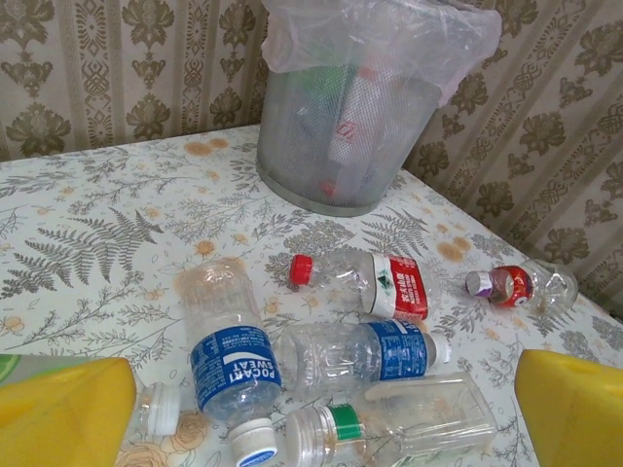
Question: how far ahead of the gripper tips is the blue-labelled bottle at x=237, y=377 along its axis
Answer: Approximately 124 mm.

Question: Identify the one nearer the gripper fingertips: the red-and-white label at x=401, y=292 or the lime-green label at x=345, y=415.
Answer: Go with the lime-green label.

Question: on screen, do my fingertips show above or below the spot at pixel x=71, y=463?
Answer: In the camera image, the fingertips are above the spot at pixel x=71, y=463.

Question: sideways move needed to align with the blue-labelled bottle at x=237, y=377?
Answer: For the blue-labelled bottle at x=237, y=377: 57 mm left.

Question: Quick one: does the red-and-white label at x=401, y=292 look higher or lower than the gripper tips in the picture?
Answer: The red-and-white label at x=401, y=292 is higher in the picture.

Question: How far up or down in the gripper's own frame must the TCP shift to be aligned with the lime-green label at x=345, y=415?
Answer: You'd move 174 mm down.

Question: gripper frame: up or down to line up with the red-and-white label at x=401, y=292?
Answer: Move the gripper down.

